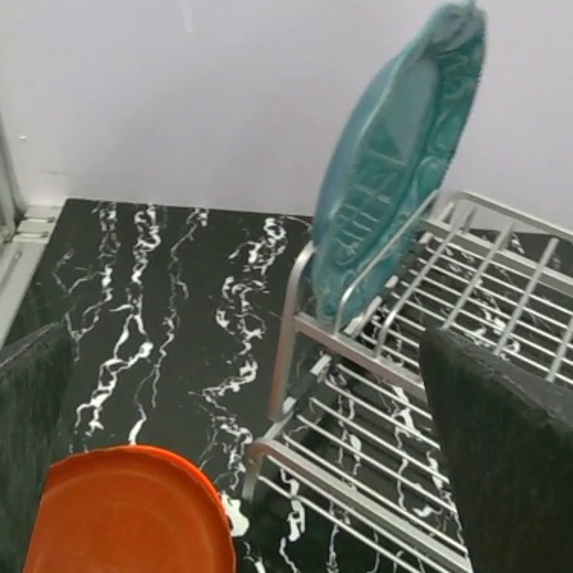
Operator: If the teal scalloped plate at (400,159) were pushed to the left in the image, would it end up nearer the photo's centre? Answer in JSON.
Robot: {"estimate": "yes"}
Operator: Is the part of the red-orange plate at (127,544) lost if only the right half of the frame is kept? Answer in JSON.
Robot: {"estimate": "yes"}
